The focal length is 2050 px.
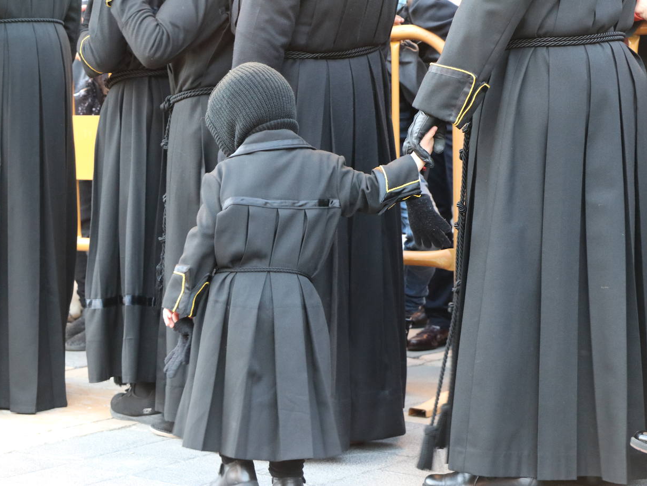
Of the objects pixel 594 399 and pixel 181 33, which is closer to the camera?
pixel 594 399

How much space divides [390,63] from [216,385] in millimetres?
6190

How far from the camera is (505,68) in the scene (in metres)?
6.62

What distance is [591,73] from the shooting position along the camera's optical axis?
6429mm

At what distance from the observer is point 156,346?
9.05 m

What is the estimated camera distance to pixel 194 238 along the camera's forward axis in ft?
20.5

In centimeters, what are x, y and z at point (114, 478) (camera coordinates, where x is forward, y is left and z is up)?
(734, 75, -84)

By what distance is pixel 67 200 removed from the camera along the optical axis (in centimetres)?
984

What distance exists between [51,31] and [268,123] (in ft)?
11.5

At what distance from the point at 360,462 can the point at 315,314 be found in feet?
5.00

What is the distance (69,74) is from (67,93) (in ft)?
0.44

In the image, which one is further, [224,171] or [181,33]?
[181,33]

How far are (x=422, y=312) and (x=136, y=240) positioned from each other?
537 cm

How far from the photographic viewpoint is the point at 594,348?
6418 mm

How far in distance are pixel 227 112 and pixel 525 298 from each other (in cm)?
110

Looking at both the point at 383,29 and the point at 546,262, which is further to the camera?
the point at 383,29

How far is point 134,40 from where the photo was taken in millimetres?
8250

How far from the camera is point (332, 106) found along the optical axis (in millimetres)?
7727

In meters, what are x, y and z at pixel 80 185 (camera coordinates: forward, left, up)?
(13.66, 1.62, 0.38)

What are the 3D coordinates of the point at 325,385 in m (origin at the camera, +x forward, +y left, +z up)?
(6.31, -0.01, -0.44)

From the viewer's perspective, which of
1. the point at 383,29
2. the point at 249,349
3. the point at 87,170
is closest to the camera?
the point at 249,349

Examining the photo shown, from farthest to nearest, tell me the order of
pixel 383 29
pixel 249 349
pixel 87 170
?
pixel 87 170 > pixel 383 29 > pixel 249 349

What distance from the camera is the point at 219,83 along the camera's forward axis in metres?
6.42
